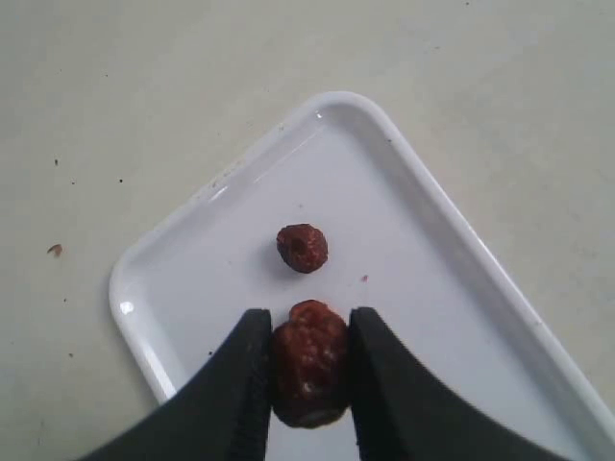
Next: the spot at (x=312, y=85) or the spot at (x=271, y=361), which is closer to the camera?
the spot at (x=271, y=361)
Looking from the camera, how much further away is the spot at (x=157, y=381) than the spot at (x=504, y=206), in centimetres?
5.5 cm
camera to the spot at (x=479, y=273) distance pls
I need it in centimetres.
22.2 cm
What's the 3D distance the spot at (x=312, y=85) to the spot at (x=157, y=381), in centimetres?
19.0 cm
Please tell me whether the spot at (x=435, y=319) or the spot at (x=105, y=93) is farther from the camera.
the spot at (x=105, y=93)
Find the real distance, not the image one, between the spot at (x=105, y=93) and the spot at (x=435, y=319). I need it in centimetres.
23.7 cm
